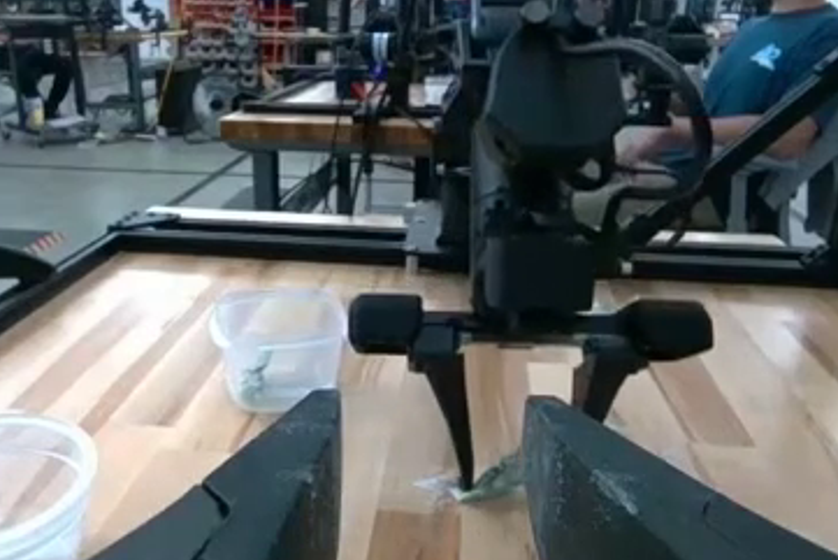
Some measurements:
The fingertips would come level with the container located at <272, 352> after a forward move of 0.33 m.
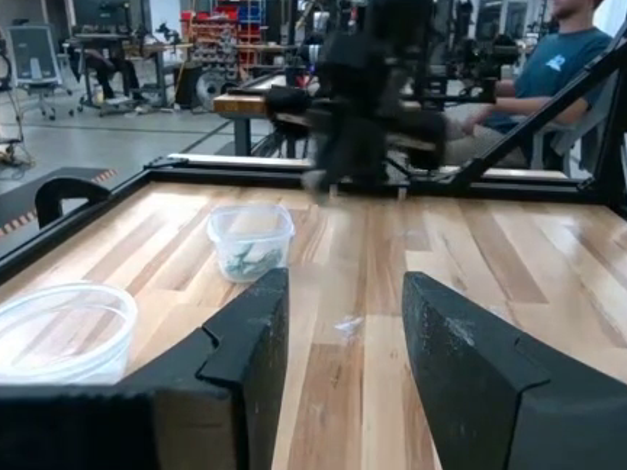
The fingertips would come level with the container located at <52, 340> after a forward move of 0.23 m.
